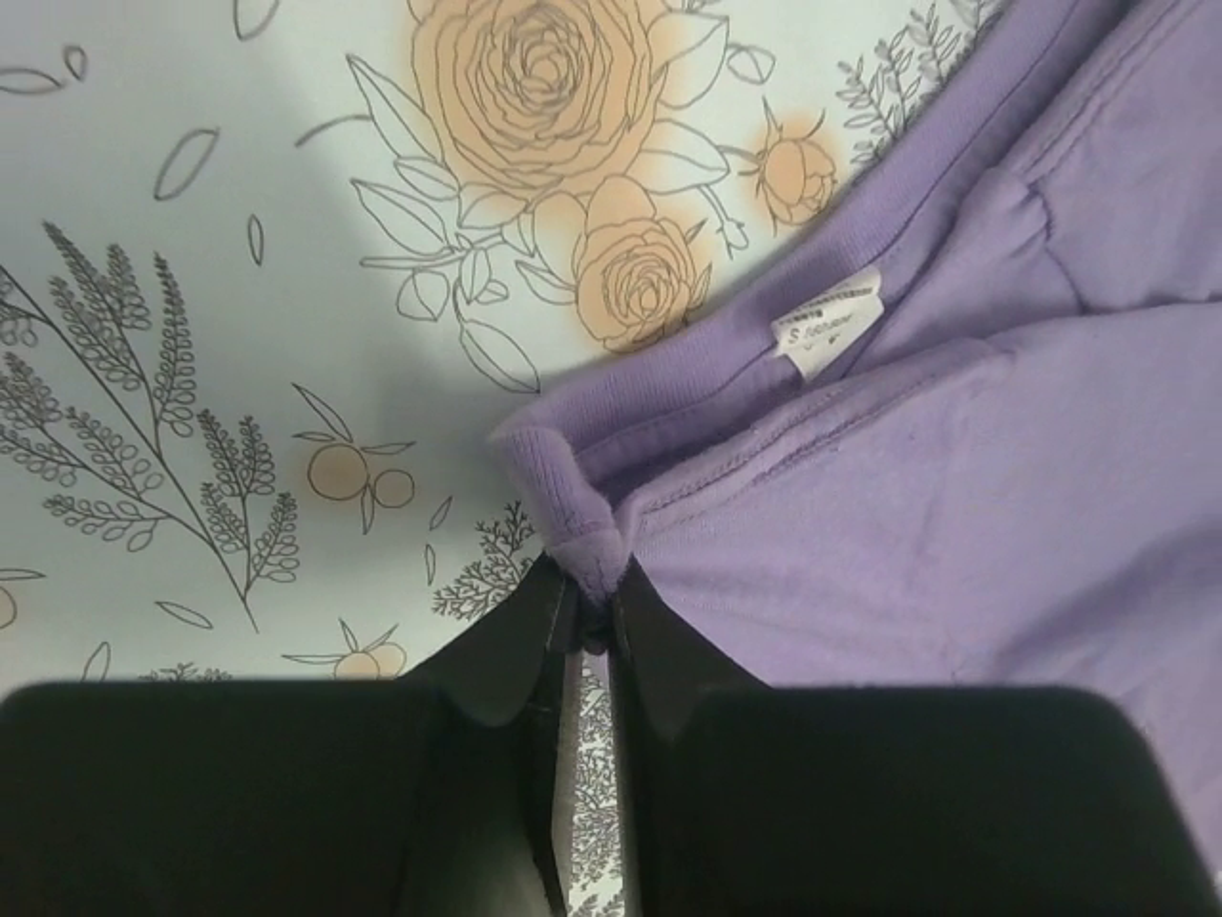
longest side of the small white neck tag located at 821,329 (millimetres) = 25
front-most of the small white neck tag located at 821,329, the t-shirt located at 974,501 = small white neck tag
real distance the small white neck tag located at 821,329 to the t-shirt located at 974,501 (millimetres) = 90
